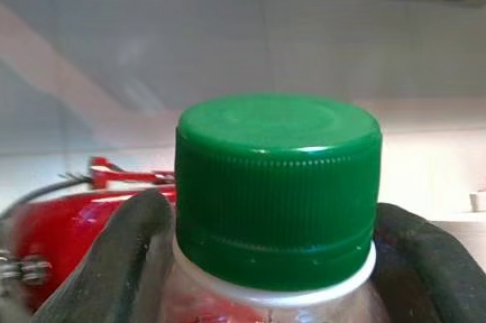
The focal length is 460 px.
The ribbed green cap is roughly 3 cm across.
